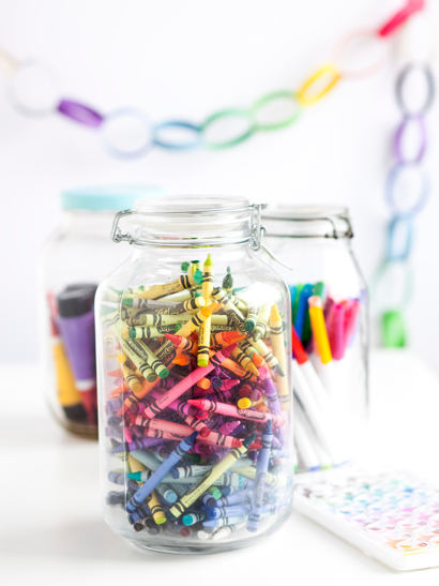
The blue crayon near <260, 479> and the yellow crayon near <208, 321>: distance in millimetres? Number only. 132
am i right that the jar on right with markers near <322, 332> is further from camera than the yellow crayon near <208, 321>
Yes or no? Yes.
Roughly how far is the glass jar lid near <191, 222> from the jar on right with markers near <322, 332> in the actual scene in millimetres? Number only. 208
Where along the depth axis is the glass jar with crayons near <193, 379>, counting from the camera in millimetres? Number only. 800
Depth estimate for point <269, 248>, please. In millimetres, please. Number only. 1008
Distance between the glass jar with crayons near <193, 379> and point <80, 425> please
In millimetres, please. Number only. 352
